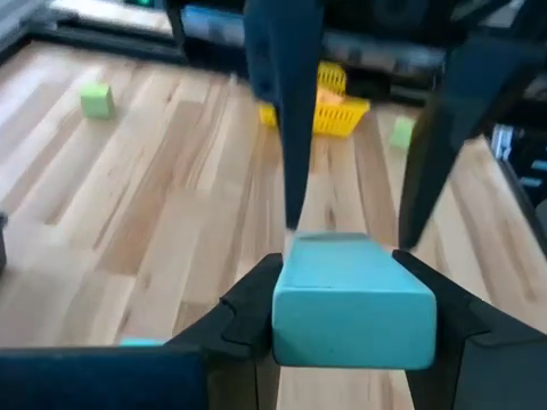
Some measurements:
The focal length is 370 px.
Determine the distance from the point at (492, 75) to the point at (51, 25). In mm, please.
Roughly 683 mm

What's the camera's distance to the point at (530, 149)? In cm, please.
Roughly 64.3 cm

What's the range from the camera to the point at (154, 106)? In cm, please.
Roughly 52.1 cm

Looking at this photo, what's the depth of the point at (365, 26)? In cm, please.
Roughly 14.0 cm

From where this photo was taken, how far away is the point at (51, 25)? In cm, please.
Roughly 60.6 cm

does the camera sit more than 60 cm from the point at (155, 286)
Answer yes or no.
No

